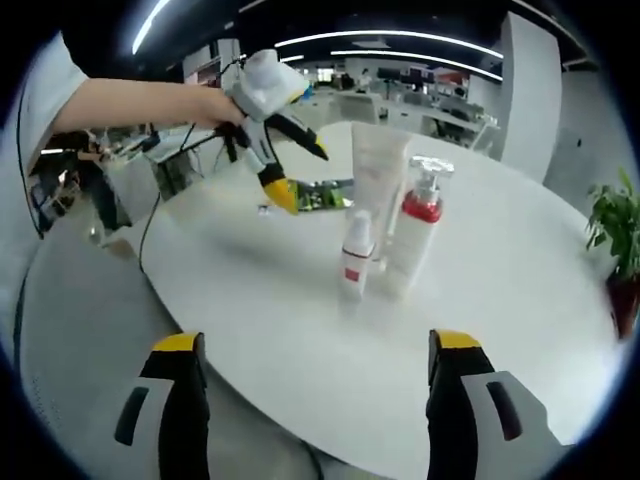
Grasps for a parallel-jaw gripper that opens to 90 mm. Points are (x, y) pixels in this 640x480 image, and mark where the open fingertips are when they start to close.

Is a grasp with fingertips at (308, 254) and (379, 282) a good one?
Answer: No

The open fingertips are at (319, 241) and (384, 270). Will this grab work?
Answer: No

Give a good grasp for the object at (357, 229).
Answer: [[327, 229], [392, 257]]

